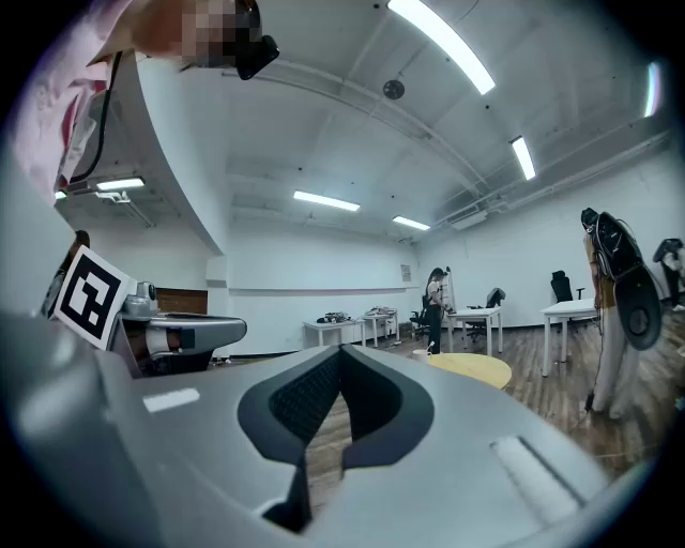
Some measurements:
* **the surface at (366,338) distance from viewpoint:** 398.3 cm
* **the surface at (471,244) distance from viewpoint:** 367.4 cm
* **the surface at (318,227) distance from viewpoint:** 401.5 cm
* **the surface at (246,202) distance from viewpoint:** 297.1 cm
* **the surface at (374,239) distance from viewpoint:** 473.9 cm
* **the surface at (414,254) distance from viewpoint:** 541.2 cm
